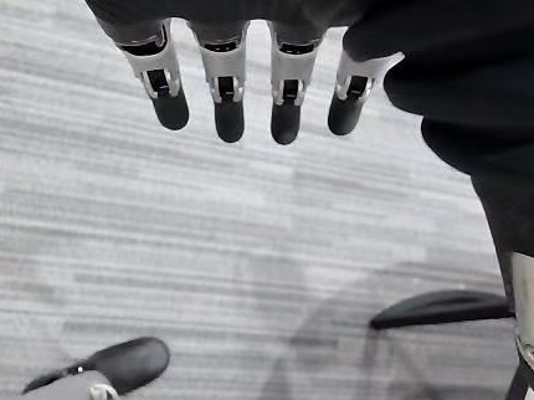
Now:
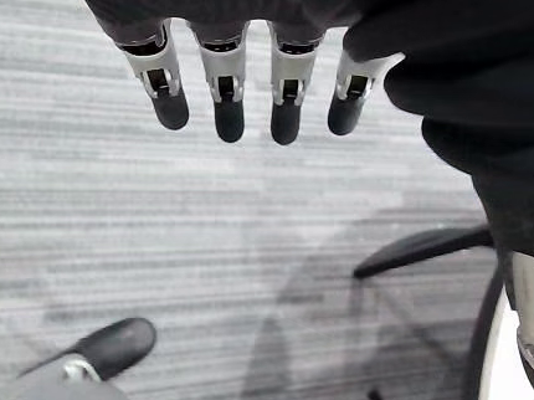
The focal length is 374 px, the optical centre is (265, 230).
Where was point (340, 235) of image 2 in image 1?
[361, 282]
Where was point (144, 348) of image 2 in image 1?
[156, 370]
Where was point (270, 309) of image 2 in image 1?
[283, 348]
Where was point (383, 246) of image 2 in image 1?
[402, 299]
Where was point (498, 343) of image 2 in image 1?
out of view
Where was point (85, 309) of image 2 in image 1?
[104, 322]
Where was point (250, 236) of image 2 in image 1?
[272, 271]
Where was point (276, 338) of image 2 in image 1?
[286, 378]
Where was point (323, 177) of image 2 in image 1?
[351, 221]
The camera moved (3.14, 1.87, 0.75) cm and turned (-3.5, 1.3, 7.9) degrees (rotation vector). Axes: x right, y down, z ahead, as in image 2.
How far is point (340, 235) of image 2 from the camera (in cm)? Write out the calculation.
Same point in image 1: (361, 282)
Lens distortion: small
Corrected for the turn = (361, 282) rotated by (3.5, -1.3, -7.9) degrees = (356, 246)
Disparity in x = 356 - 340 = 16 px
Pixels from centre = 356 - 265 = 91 px
Depth = (focal length * move right - pixels from centre * move ahead) / disparity = (374 * 3.14 - 91 * 0.75) / 16 = (1174.36 - 68.25) / 16 = 1106.11 / 16 = 69.1 cm
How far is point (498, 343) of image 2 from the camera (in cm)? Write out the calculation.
Same point in image 1: out of view, so can't triangulate
Depth by eye ≈ 27.0 cm
